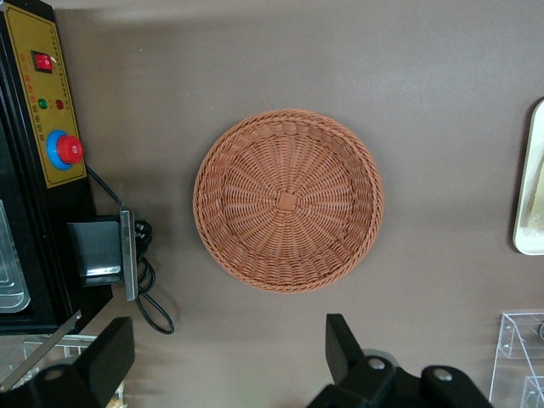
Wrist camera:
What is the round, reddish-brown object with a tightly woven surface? It is a woven wicker basket or tray.
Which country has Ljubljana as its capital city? Ljubljana is the capital of Slovenia.
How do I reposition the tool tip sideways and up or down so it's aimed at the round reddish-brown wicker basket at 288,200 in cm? 3.8 right, 0.1 up
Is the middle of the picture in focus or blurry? The middle of the picture is in focus, with fine surface detail clearly visible.
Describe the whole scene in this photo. A round woven wicker piece lies in the middle of a plain greyish surface. On the left is a black machine with a yellow control panel and a dark cable, and on the right are part of a white tray and a clear plastic structure. Black gripper parts reach in from the bottom edge.
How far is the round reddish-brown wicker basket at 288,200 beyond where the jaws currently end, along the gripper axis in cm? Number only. 39.2
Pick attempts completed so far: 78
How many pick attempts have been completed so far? 78 pick attempts
